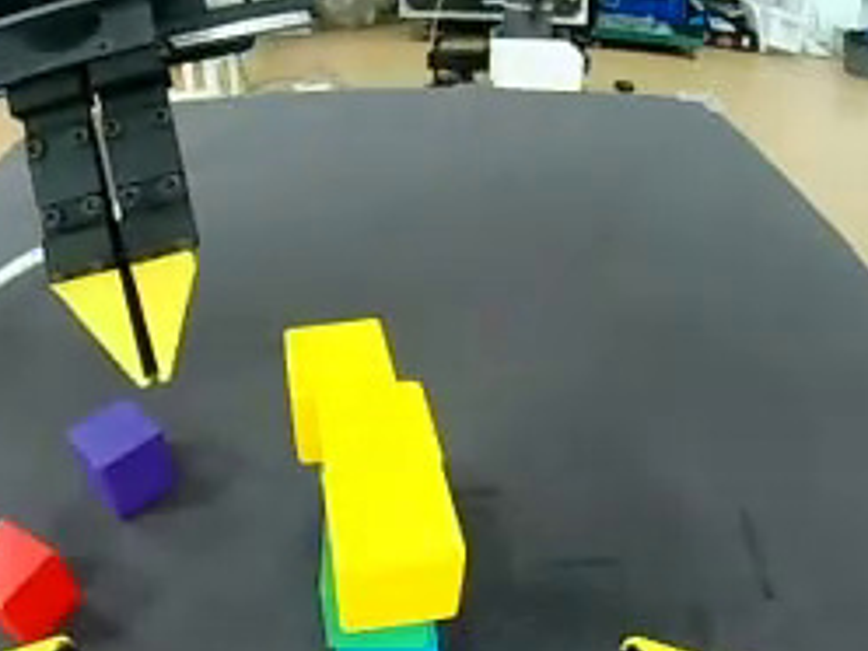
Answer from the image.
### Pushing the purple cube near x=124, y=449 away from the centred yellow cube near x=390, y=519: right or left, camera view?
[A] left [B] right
A

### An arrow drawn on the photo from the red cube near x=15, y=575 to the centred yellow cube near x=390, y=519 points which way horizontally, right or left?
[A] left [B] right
B

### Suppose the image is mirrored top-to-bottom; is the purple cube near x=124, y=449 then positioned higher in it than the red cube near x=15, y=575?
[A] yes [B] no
B

